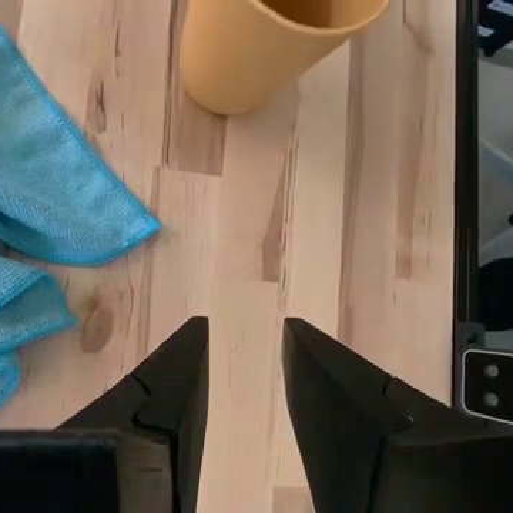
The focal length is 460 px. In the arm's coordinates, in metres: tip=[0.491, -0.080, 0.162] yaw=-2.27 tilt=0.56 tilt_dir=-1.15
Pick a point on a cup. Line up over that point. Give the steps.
Cup: at (254, 42)
Spot straight below the gripper: (152, 335)
Error right in the image ≈ 0.030 m
Error up in the image ≈ 0.131 m
Image right, in the arm's axes = (cos(yaw), sin(yaw)) = (cos(-2.27), sin(-2.27)) = (-0.644, -0.765)
Image up, in the arm's axes = (-sin(yaw), cos(yaw)) = (0.765, -0.644)
Move = error right × image right + error up × image up = 0.030 × (-0.644, -0.765) + 0.131 × (0.765, -0.644) = (0.081, -0.107) m
Target = tip + move = (0.491, -0.080) + (0.081, -0.107) = (0.572, -0.187) m
Length of the move = √(0.081² + (-0.107)²) = 0.134 m
Lined up before the move (within 0.02 m)? 0.134 ≥ 0.02, so no
